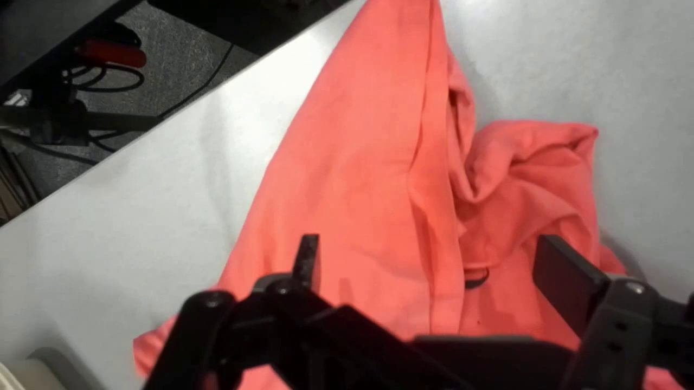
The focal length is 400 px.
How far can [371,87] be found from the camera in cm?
26.9

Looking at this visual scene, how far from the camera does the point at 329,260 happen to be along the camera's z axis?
11.37 inches

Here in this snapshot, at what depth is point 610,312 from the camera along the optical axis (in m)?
0.096

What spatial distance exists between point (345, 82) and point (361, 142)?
0.044 m

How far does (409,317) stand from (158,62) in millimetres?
1298

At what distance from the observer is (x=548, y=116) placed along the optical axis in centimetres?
26.2

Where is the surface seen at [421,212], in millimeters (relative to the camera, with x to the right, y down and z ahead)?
(48, 11, 263)

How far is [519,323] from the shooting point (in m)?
0.245

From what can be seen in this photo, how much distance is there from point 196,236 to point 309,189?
0.397 feet

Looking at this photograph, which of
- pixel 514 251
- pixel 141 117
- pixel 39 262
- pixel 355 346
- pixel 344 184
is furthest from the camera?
pixel 141 117

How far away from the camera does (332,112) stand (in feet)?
0.910

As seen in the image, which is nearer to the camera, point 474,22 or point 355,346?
point 355,346

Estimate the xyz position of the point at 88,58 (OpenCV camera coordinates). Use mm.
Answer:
(-259, -137, 396)

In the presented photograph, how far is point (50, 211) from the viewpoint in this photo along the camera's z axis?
365 mm

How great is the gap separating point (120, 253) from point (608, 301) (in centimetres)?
37.2

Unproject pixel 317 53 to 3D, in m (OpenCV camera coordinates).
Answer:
(-0.022, -0.103, 0.289)

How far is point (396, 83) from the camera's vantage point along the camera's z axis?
0.866 ft

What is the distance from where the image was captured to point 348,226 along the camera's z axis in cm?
28.0

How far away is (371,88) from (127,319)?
303mm

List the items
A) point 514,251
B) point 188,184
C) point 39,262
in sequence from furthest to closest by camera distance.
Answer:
point 39,262 > point 188,184 > point 514,251

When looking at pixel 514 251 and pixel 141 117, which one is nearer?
pixel 514 251

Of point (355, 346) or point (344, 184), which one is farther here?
point (344, 184)

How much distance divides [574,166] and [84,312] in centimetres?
42.9
